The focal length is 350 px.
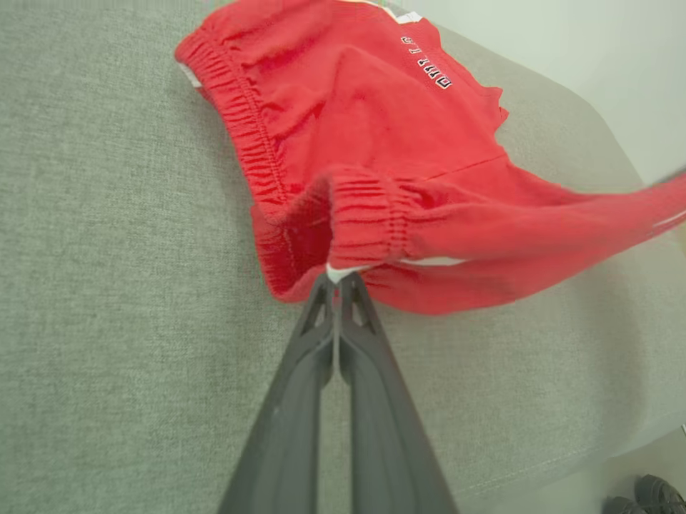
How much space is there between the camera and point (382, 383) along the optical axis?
0.226ft

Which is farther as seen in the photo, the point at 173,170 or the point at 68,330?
the point at 173,170

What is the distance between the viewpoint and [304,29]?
23.3cm

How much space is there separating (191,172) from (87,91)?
2.53 inches

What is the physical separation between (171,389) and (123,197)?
0.292 feet

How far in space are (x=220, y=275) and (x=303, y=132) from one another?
0.10m

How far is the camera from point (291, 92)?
0.20 m

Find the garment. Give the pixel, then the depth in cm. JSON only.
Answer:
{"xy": [389, 143], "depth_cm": 24.1}

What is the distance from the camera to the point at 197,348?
14.9 centimetres

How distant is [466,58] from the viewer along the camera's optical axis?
394 millimetres

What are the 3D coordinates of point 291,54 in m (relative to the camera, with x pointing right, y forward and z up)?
(-0.032, 0.223, 0.129)

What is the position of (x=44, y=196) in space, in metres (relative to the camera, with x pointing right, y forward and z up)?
(-0.126, 0.141, 0.026)

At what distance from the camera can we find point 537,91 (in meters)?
0.46

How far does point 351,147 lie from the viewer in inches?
8.47

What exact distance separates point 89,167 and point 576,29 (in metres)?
0.83

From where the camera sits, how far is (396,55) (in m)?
0.29

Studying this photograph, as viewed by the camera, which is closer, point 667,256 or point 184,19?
point 184,19

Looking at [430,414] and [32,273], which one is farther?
[430,414]
